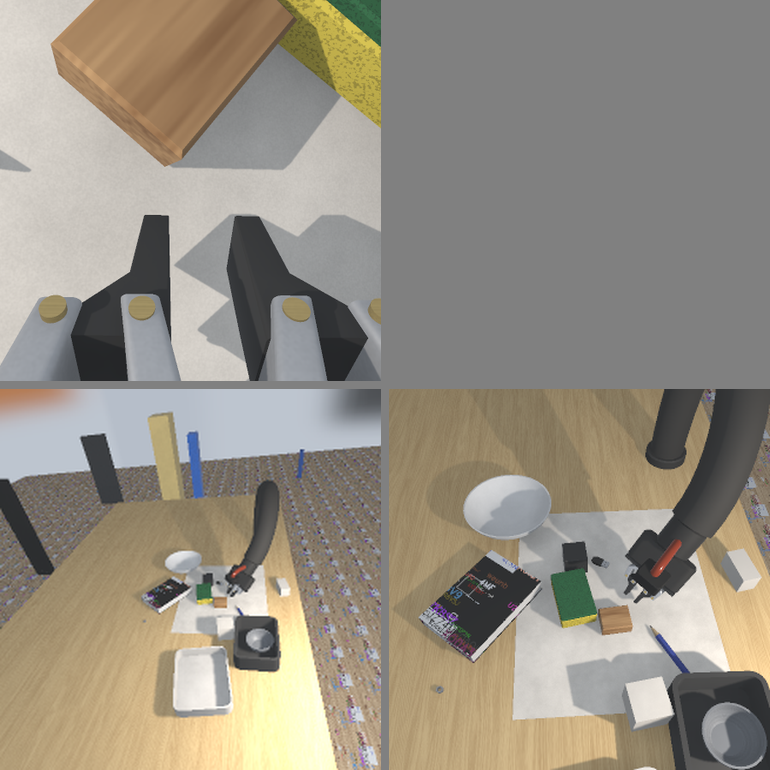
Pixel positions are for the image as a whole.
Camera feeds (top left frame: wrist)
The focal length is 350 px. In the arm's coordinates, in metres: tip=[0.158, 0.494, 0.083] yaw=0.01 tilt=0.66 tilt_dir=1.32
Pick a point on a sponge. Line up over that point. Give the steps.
Sponge: at (369, 44)
Where the gripper would land if it went straight down: (185, 238)
Gap right in the picture ≈ 0.043 m
Gap up in the picture ≈ 0.054 m
Picture right, in the arm's axes = (cos(yaw), sin(yaw)) = (cos(0.01), sin(0.01)) = (1.000, 0.010)
Picture up, in the arm's axes = (-sin(yaw), cos(yaw)) = (-0.010, 1.000)
Move = gap right · picture right + gap up · picture up = 0.043 · (1.000, 0.010) + 0.054 · (-0.010, 1.000) = (0.042, 0.054) m
Target = tip + move = (0.158, 0.494) + (0.042, 0.054) = (0.200, 0.548) m
Length of the move = √(0.042² + 0.054²) = 0.068 m
Lined up before the move (within 0.02 m)? 0.068 ≥ 0.02, so no
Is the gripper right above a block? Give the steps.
Block: at (170, 50)
Where the gripper would land if it went straight down: (185, 238)
Gap right in the picture ≈ -0.011 m
Gap up in the picture ≈ 0.047 m
Picture right, in the arm's axes = (cos(yaw), sin(yaw)) = (cos(0.01), sin(0.01)) = (1.000, 0.010)
Picture up, in the arm's axes = (-sin(yaw), cos(yaw)) = (-0.010, 1.000)
Move = gap right · picture right + gap up · picture up = -0.011 · (1.000, 0.010) + 0.047 · (-0.010, 1.000) = (-0.011, 0.047) m
Target = tip + move = (0.158, 0.494) + (-0.011, 0.047) = (0.147, 0.541) m
Length of the move = √((-0.011)² + 0.047²) = 0.048 m
Lined up (within 0.02 m)? 0.048 ≥ 0.02, so no
